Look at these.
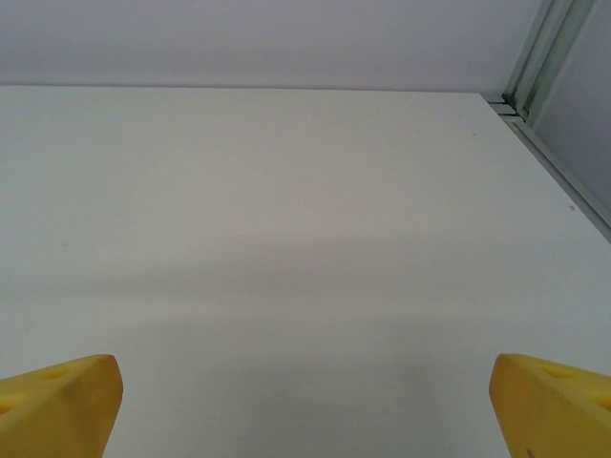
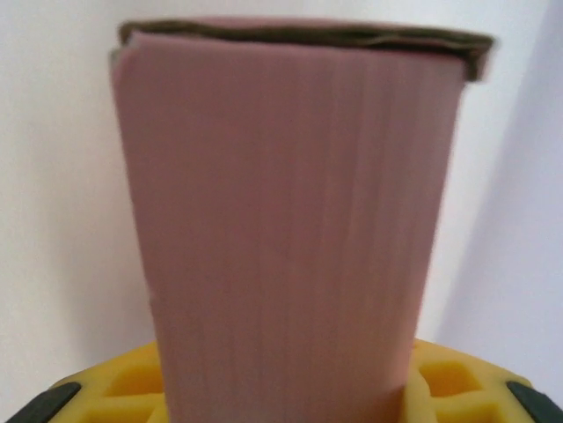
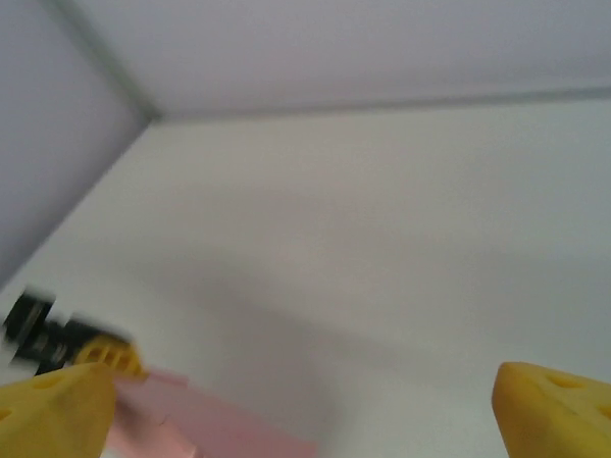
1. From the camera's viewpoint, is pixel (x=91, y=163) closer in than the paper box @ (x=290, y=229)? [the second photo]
no
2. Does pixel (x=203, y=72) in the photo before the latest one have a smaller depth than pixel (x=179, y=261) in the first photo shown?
yes
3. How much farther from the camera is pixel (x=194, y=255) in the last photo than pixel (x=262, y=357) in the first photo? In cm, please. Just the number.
35.3
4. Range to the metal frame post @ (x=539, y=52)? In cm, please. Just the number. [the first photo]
42.7
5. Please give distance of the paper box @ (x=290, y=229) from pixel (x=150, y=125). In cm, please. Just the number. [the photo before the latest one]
2.3
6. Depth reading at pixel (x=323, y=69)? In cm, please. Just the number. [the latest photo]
60.9
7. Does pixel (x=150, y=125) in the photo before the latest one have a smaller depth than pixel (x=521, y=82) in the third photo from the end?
yes
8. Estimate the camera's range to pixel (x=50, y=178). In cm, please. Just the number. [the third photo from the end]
28.7
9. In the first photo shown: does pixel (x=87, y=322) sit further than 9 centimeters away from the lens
yes
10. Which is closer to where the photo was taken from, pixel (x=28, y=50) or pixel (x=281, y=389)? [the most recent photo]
pixel (x=281, y=389)
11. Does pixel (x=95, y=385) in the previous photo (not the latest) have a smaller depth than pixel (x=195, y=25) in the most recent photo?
yes
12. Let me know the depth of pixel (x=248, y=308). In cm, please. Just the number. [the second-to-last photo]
5.2
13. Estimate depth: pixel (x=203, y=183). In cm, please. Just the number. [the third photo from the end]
28.5
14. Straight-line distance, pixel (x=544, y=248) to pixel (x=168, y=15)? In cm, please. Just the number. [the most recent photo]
63.9
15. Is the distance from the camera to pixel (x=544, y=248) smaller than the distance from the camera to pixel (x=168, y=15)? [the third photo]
yes
